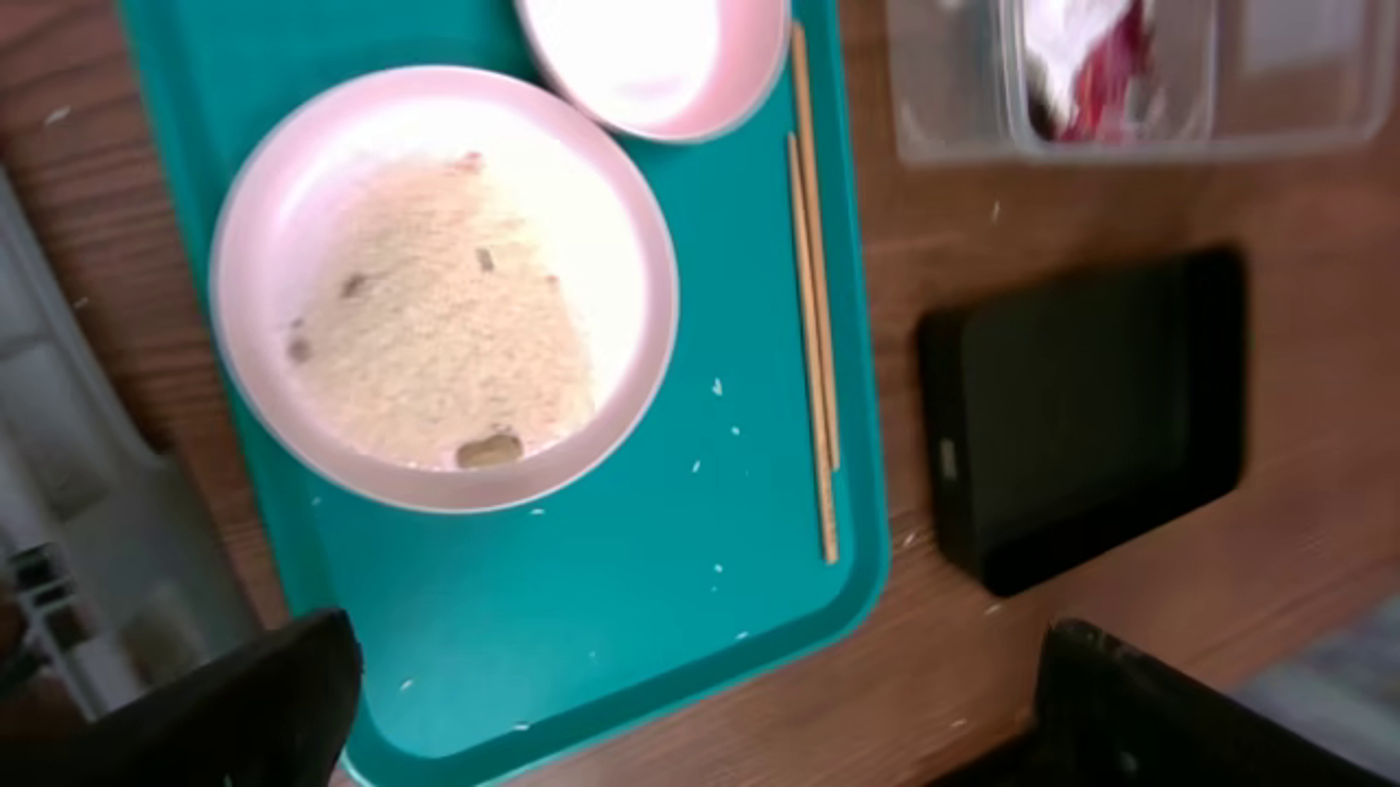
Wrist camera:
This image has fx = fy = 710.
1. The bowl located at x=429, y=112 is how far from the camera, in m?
0.292 metres
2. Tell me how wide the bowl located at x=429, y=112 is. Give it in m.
0.188 metres
